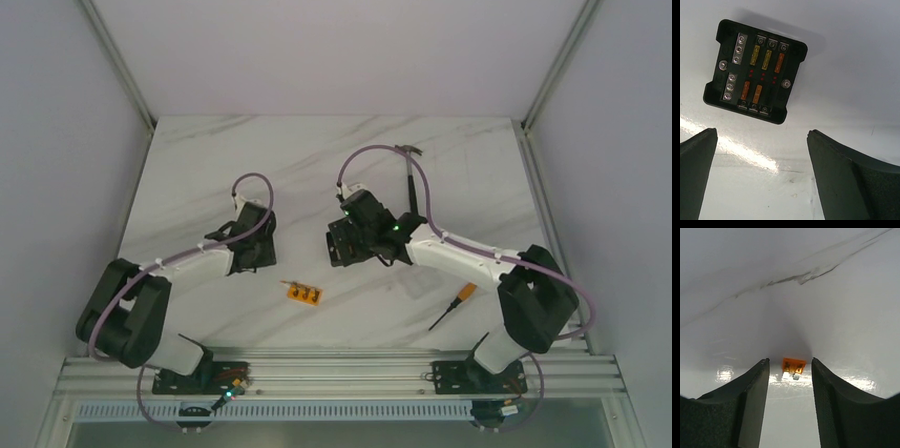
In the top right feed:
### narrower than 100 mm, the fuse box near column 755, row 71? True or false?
true

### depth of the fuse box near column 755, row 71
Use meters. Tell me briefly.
Measured from the camera, the fuse box near column 755, row 71 is 0.184 m away.

